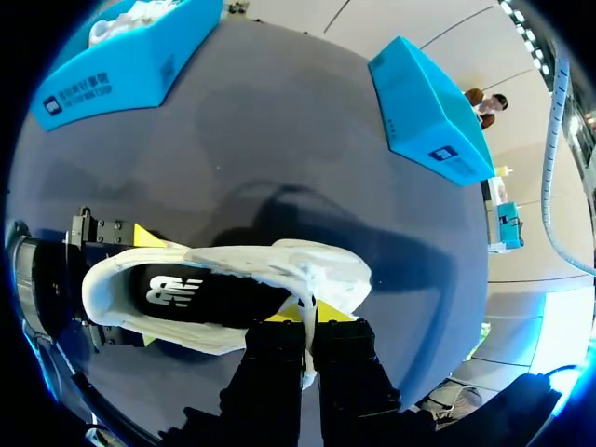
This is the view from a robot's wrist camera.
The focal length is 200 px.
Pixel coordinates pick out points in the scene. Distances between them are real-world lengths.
Between point column 230, row 206 and point column 327, row 114, the distance is 8.7 inches.
Taking point column 208, row 109 as the reference, point column 418, row 299 is farther away by 4.9 inches.
The 3D distance between point column 476, row 224 and point column 276, row 242 comes to 27.6 inches.
Along the camera's viewing axis, point column 276, row 242 is 9.1 inches out.
The distance from the camera to point column 476, row 224 comes out to 20.6 inches.
Between point column 230, row 206 and point column 327, row 114, the greater distance from the camera belongs to point column 327, row 114.
The camera sees point column 323, row 195 at a depth of 10.6 inches.
The estimated distance from point column 323, row 195 to point column 418, row 299 is 11.1 inches.
